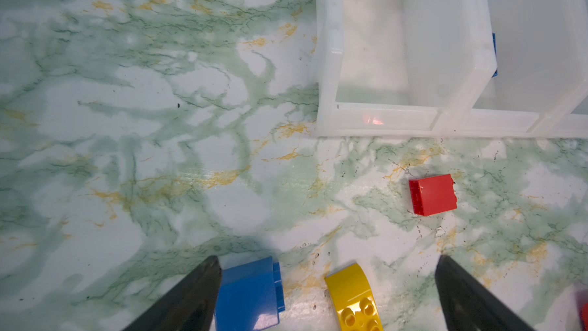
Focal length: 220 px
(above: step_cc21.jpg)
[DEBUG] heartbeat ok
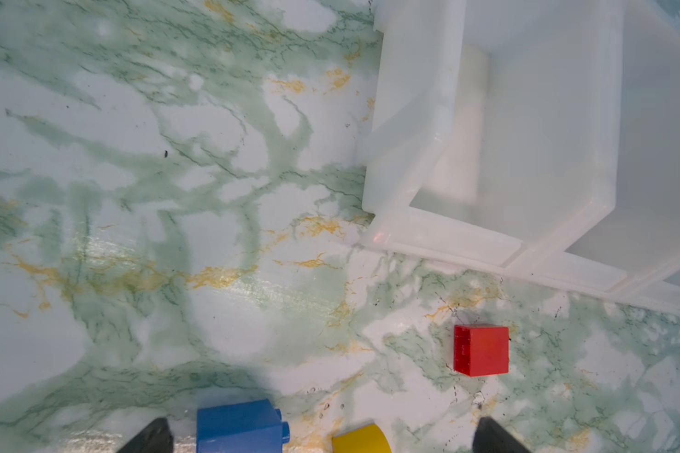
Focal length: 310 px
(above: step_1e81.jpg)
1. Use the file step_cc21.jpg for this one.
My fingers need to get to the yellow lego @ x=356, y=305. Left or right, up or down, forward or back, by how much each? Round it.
Right 2 centimeters, then down 10 centimeters, then forward 4 centimeters.
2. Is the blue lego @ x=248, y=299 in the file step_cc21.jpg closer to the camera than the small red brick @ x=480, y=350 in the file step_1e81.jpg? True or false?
True.
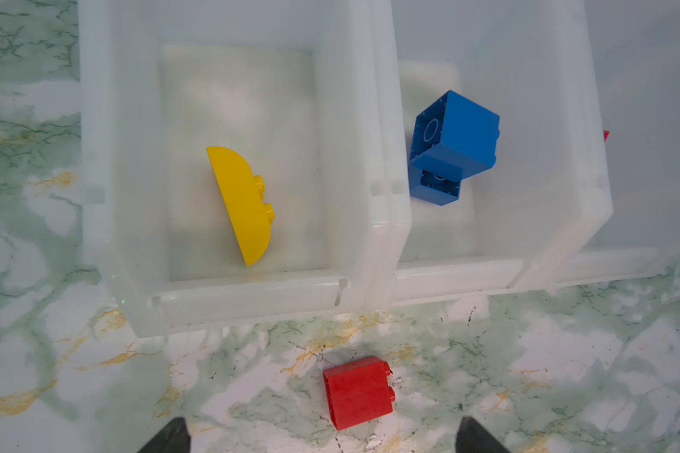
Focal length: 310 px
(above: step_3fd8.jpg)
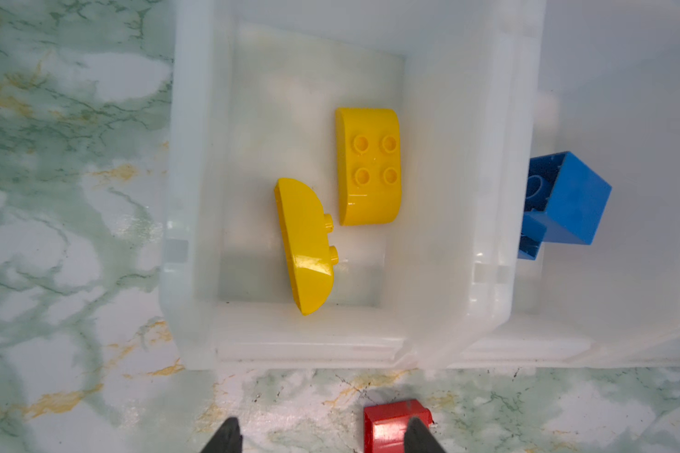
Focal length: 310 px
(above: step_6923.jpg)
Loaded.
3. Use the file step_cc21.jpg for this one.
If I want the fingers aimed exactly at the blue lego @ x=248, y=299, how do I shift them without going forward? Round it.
Left 5 centimeters, then down 7 centimeters.
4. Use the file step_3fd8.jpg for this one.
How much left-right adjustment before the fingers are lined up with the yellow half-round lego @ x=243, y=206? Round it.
Left 4 centimeters.
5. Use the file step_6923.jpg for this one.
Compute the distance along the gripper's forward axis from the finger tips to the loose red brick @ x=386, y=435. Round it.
Approximately 6 centimeters.
